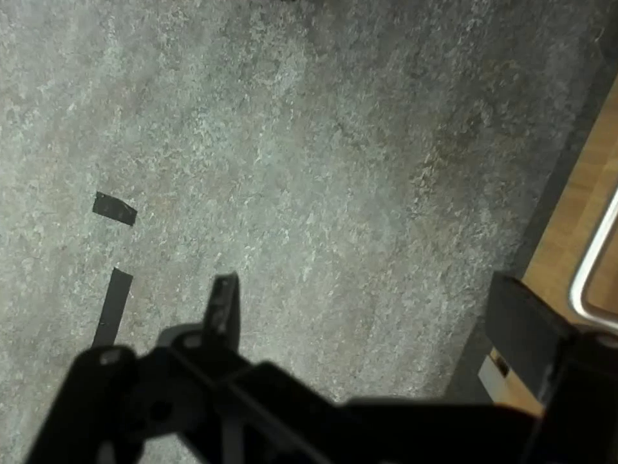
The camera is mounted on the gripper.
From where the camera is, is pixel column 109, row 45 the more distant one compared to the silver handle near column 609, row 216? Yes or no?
Yes
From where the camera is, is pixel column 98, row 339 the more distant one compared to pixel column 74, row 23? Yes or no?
Yes
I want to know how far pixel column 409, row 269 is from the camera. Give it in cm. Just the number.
102
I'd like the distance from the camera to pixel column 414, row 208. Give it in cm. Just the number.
99
